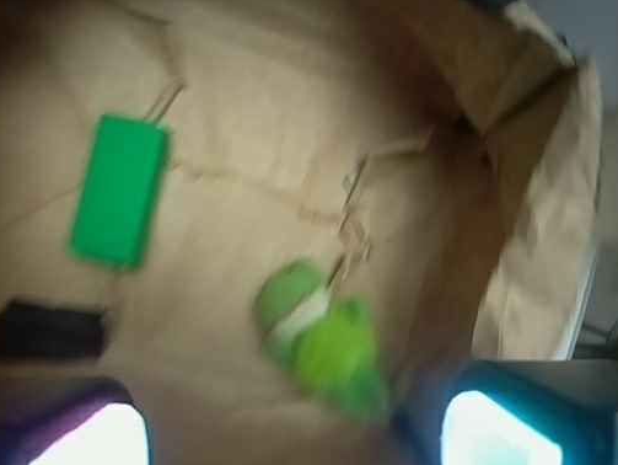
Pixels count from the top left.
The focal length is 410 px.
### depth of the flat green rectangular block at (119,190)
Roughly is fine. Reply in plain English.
Around 17 centimetres.

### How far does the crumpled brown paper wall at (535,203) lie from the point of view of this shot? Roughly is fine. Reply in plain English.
Maybe 13 centimetres.

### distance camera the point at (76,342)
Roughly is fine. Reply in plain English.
It's about 18 centimetres away.

